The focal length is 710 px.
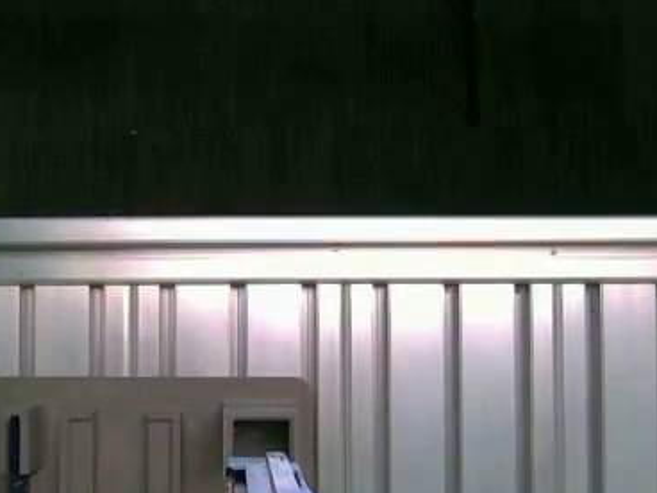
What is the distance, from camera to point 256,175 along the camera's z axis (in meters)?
1.218

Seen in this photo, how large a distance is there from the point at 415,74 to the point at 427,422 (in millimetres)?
959

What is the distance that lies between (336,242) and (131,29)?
971 mm

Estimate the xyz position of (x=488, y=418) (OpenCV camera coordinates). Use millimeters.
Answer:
(88, 96, 399)

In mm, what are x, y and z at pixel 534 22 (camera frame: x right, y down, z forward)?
(347, -379, 1302)

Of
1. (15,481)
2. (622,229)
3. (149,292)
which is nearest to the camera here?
(15,481)

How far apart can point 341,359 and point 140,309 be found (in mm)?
116

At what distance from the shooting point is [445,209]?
49.11 inches

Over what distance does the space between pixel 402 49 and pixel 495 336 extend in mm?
946

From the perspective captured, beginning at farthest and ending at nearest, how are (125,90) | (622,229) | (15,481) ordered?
(125,90) → (622,229) → (15,481)

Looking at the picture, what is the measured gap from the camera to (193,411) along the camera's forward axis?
36.9 cm

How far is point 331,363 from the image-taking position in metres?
0.393

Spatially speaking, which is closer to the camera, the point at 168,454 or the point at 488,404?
the point at 168,454

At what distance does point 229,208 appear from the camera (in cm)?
120.9

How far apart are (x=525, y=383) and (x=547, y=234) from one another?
83mm

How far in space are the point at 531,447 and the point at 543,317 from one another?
73 mm

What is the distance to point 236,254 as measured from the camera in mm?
393

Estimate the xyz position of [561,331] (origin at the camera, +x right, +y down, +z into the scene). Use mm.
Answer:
(129, 48, 411)

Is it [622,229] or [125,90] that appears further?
[125,90]

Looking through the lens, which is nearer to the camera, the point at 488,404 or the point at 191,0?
the point at 488,404

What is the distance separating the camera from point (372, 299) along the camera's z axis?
40.1 cm

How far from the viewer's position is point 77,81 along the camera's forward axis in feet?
3.964

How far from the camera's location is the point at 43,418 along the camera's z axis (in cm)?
35.7
